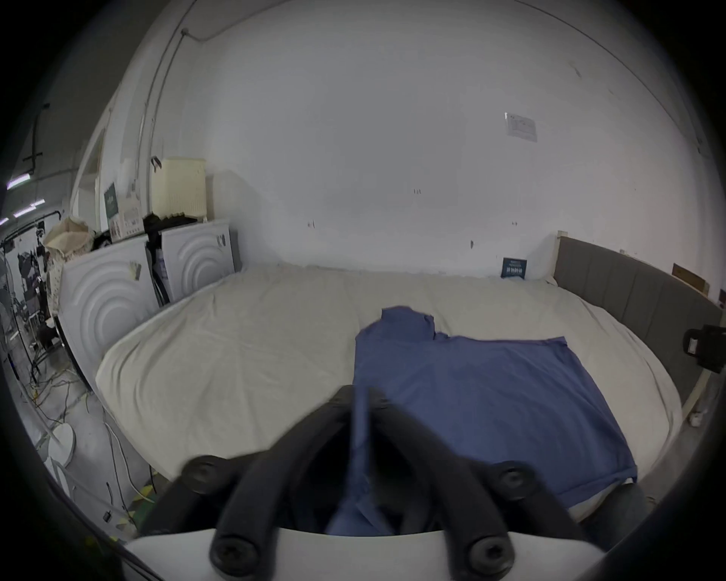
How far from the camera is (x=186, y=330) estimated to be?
21.35 inches

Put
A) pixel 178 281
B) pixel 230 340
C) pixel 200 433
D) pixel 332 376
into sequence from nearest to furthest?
pixel 200 433 → pixel 332 376 → pixel 230 340 → pixel 178 281

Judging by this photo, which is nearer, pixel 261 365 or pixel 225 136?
pixel 261 365

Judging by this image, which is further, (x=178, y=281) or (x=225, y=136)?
(x=225, y=136)

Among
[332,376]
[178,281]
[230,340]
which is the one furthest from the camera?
[178,281]

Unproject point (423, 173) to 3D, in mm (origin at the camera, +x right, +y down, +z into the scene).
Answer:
(333, -659, 1056)

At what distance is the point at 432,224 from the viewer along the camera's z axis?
1.149 metres

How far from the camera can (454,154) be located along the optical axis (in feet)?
3.220

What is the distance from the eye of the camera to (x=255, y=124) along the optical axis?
3.552ft

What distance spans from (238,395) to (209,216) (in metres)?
1.673

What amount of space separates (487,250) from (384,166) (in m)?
0.771

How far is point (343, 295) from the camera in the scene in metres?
0.826

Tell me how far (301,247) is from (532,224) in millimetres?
1472

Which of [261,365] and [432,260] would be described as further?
[432,260]

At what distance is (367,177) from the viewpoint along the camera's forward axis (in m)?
1.120

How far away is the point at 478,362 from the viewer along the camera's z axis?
44.9 cm

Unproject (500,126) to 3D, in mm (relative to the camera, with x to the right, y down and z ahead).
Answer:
(801, -967, 846)

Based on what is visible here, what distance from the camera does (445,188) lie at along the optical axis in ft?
3.492

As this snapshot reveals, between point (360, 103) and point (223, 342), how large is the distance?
138.0cm

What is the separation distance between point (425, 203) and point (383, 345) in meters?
0.915

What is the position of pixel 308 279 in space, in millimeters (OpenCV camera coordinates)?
(-265, -59, 1014)

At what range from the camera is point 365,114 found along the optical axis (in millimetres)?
977

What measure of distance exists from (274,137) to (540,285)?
1.869 metres
